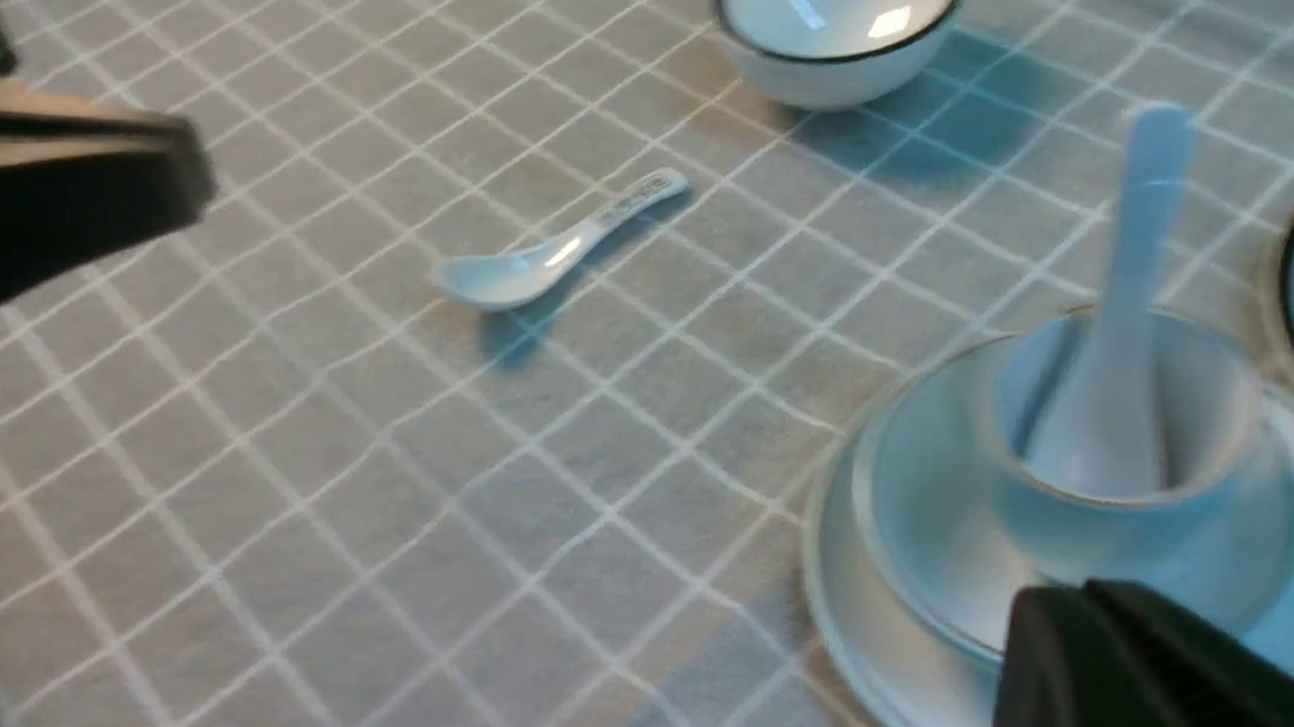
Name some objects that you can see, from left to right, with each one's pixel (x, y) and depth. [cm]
1. white spoon: [509, 280]; 47.9 cm
2. white spoon: [1098, 432]; 33.1 cm
3. white cup: [1213, 400]; 30.6 cm

